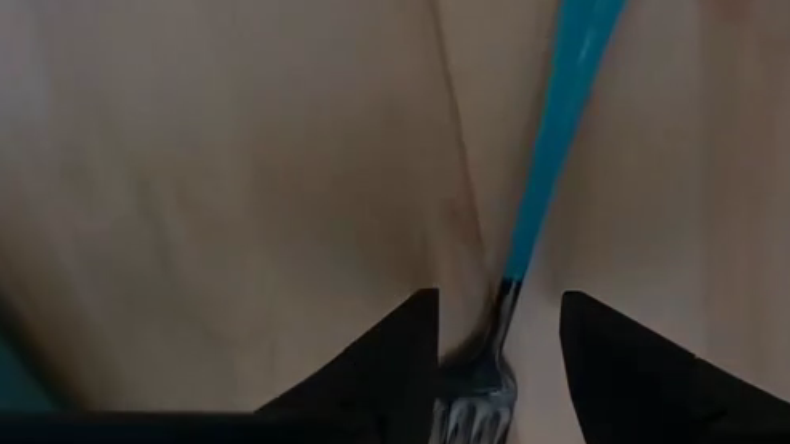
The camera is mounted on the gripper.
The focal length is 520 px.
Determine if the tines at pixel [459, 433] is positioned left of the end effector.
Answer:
Yes
